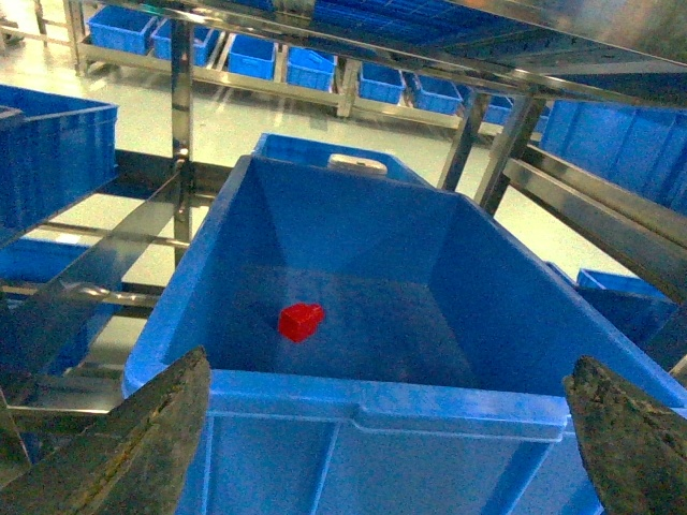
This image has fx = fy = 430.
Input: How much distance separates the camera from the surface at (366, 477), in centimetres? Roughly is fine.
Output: Somewhere near 26 cm.
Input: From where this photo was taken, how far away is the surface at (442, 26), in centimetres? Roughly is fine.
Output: It's 59 cm away.
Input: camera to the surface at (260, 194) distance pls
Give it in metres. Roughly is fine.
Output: Approximately 0.64 m.
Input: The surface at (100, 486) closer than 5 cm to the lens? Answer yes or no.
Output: no
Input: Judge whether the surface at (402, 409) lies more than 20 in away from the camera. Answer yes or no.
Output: no
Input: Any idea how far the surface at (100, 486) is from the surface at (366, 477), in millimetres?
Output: 221 mm or so.
